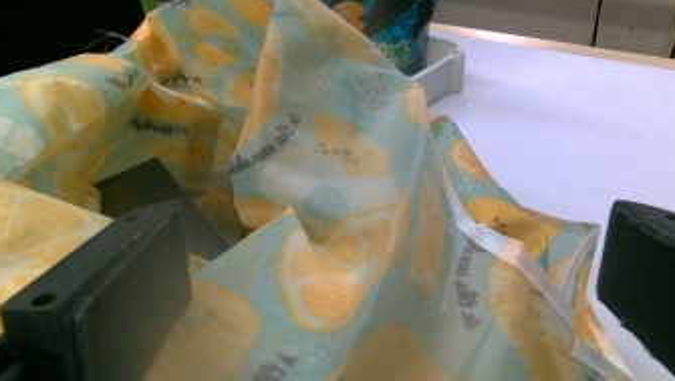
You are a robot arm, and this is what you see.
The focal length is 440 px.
The camera sees the lemon-print cloth bag located at (331, 248) at a depth of 0.12 m.
The camera sees the point at (148, 49) at a depth of 0.24 m.
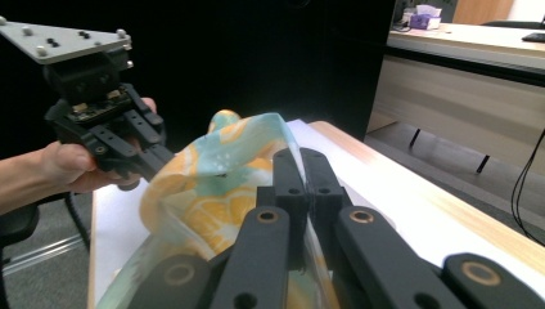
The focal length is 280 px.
The camera sees the point at (36, 258) at a depth of 1.28 m.
The camera sees the point at (417, 143) at a depth of 1.96 m.
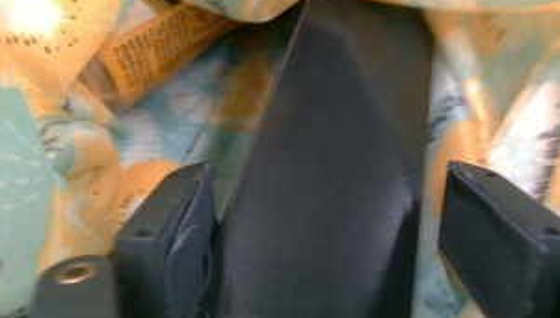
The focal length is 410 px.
The camera sees the orange packet located at (147, 45) at a depth of 0.15 m.
The camera sees the point at (462, 211) at a depth of 0.08 m.
